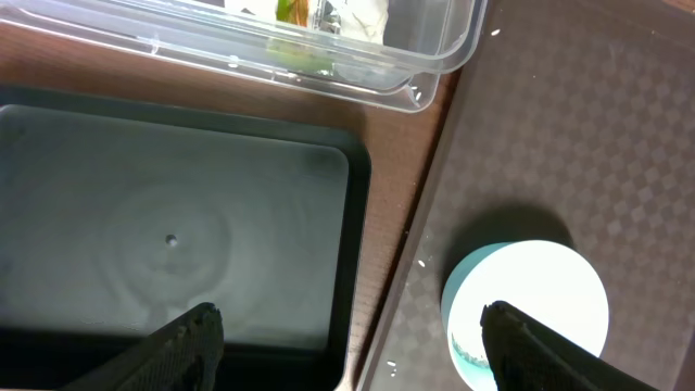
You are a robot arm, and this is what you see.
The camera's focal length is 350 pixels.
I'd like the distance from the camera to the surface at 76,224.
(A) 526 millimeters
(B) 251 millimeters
B

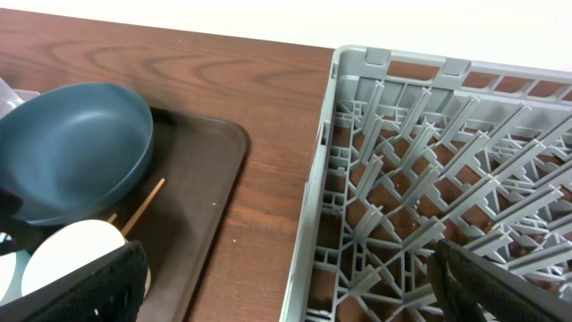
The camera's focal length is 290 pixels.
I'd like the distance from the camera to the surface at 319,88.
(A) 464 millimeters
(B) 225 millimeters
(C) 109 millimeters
A

